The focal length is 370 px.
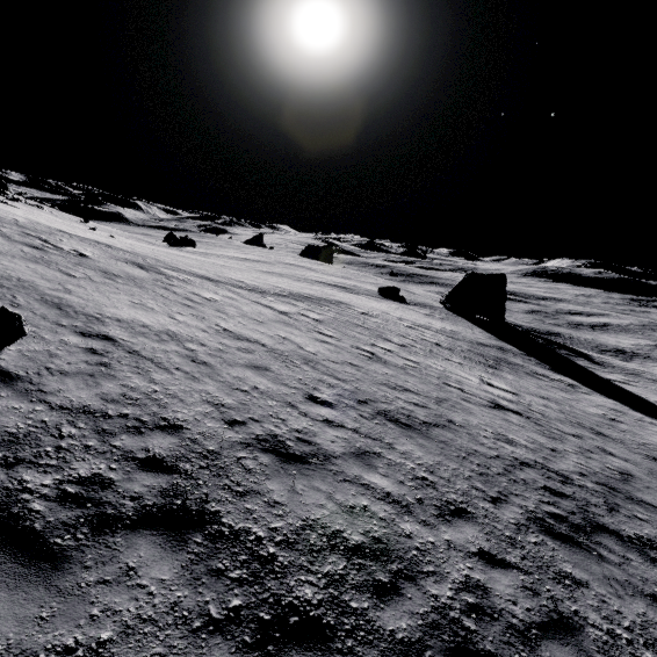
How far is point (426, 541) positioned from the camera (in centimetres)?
637

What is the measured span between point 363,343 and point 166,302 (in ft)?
28.3

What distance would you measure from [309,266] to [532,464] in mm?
59311

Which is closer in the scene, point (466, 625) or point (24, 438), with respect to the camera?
point (466, 625)

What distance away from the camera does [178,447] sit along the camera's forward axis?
22.0ft

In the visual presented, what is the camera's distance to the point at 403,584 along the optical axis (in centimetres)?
543

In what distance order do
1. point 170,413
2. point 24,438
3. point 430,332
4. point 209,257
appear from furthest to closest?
point 209,257 → point 430,332 → point 170,413 → point 24,438

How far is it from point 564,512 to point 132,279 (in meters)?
16.7

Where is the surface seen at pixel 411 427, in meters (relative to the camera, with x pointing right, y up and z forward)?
(2.31, -2.75, 10.31)

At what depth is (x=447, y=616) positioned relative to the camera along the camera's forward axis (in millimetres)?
5155

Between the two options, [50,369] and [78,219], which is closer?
[50,369]

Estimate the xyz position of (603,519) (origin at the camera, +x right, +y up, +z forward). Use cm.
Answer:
(659, -458, 888)

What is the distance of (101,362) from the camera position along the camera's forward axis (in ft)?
27.9

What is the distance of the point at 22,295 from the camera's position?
10360 millimetres

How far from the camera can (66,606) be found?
13.1ft

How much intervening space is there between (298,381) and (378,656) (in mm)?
6995

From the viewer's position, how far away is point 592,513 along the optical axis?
898 cm

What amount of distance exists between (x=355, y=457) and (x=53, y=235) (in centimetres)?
1937

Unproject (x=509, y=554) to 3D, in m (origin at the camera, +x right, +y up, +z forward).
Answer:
(3.25, -4.06, 6.71)

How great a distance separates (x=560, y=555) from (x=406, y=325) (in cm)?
2006

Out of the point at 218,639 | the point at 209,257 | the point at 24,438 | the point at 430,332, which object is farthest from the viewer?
the point at 209,257

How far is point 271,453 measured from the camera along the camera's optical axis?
7333mm

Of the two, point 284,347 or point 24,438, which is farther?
point 284,347
